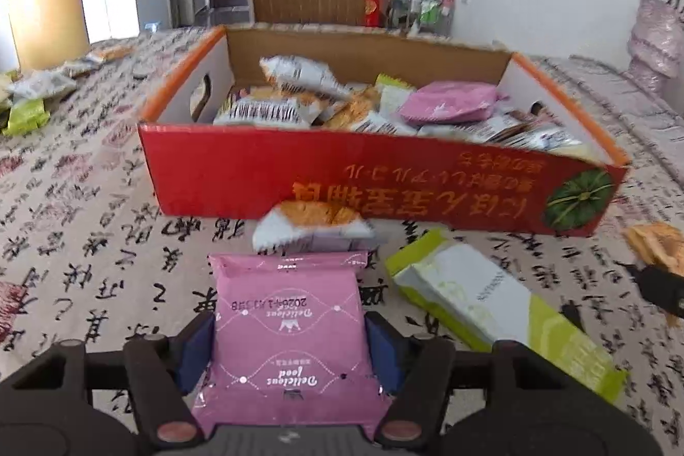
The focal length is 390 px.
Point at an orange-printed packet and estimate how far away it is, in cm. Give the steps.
Pixel: (293, 226)
Edge pixels: (256, 227), (371, 227)
Apparent size = 371 - 256 = 115 px
Actual size: about 6.3 cm
Distance from the camera = focal length * actual size / apparent size = 390 * 6.3 / 115 = 21.4 cm
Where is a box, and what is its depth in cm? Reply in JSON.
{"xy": [204, 170], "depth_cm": 21.5}
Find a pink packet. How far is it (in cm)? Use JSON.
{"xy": [442, 101], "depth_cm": 25.4}
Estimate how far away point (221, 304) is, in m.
0.15
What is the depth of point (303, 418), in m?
0.12
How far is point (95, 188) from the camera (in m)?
0.27
